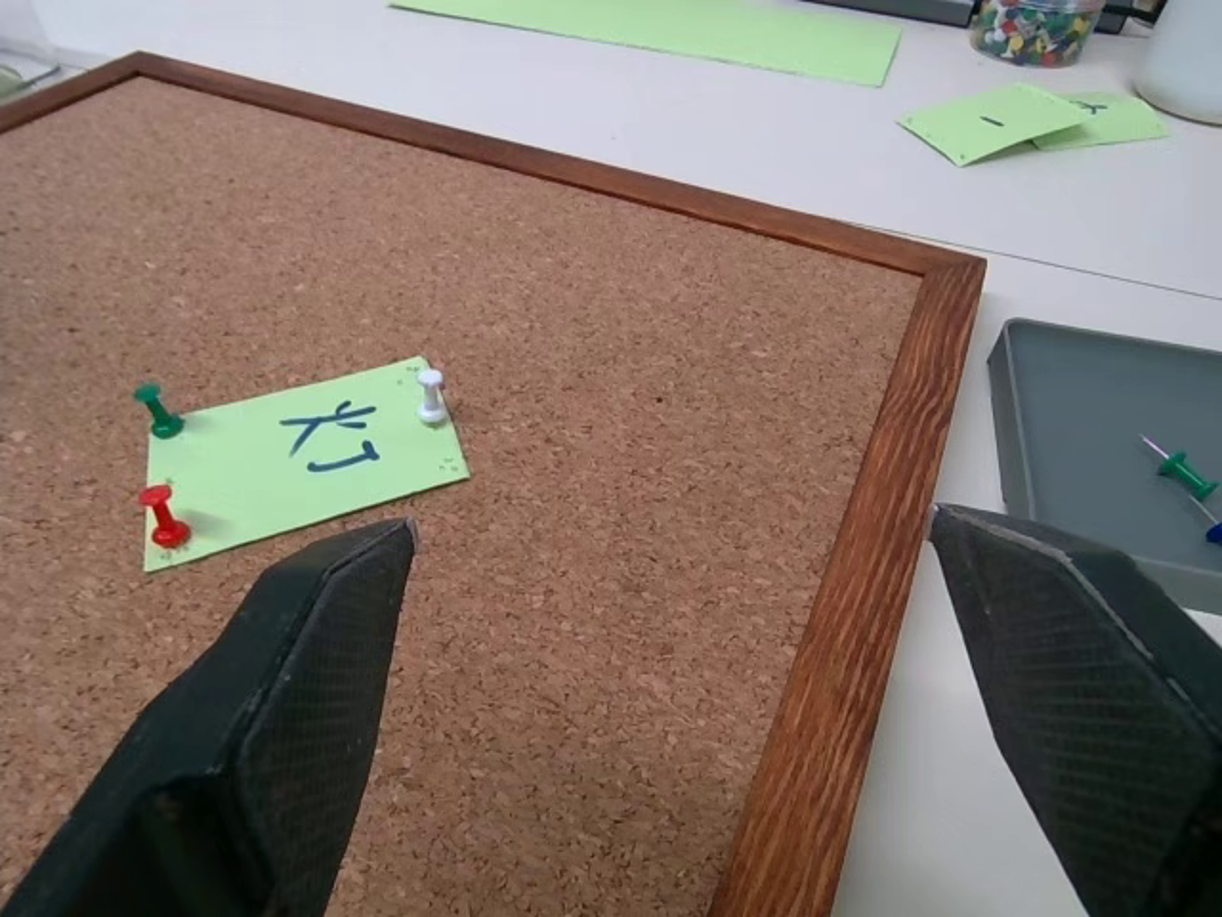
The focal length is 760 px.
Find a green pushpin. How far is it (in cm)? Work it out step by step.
Location: (159, 409)
Edge pixels: (138, 386), (174, 436)
Span in the image = sqrt((174 - 138)^2 + (436 - 386)^2) = 62 px
Actual span: about 1.5 cm
Distance = focal length * actual span / span in the image = 760 * 1.5 / 62 = 18.4 cm
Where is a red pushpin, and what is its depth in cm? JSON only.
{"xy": [163, 514], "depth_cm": 16.4}
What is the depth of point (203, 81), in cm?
33.4
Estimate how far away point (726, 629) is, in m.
0.157
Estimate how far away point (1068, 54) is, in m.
0.415
